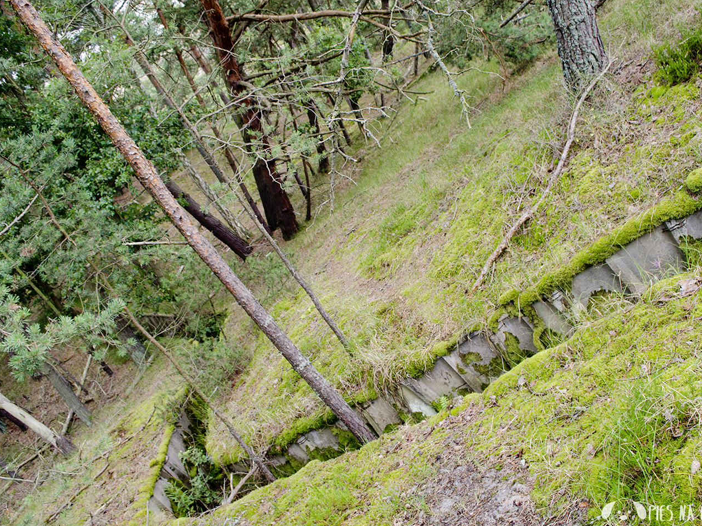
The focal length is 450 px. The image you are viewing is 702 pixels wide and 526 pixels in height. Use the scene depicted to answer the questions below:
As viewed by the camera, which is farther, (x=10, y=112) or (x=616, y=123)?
(x=10, y=112)

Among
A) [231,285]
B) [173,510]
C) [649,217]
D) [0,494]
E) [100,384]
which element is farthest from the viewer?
[100,384]

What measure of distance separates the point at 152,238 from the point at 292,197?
6.71m

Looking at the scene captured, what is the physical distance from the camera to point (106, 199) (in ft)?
30.6

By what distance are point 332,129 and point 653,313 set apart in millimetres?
4719

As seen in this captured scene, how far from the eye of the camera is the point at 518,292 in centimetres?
424

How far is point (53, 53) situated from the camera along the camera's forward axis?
416 cm

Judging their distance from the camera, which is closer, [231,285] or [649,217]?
[649,217]

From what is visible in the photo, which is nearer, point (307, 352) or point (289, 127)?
point (307, 352)

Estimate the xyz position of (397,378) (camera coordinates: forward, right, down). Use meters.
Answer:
(4.90, 0.52, 1.28)

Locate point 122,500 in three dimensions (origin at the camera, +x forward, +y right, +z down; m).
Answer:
(6.59, -3.30, 3.45)

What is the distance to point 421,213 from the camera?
7.24m

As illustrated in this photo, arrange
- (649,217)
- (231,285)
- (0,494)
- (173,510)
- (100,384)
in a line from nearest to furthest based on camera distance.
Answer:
(649,217)
(231,285)
(173,510)
(0,494)
(100,384)

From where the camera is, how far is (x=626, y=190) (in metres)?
4.21

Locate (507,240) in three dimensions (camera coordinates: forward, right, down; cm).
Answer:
(499, 178, -26)

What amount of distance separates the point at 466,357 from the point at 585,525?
240 cm

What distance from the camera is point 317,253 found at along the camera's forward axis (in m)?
10.4

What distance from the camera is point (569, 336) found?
395cm

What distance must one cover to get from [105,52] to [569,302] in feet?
28.3

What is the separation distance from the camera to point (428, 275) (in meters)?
5.85

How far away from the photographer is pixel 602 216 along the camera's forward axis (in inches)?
166

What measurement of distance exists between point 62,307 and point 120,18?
28.5ft

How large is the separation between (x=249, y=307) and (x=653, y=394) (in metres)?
3.46
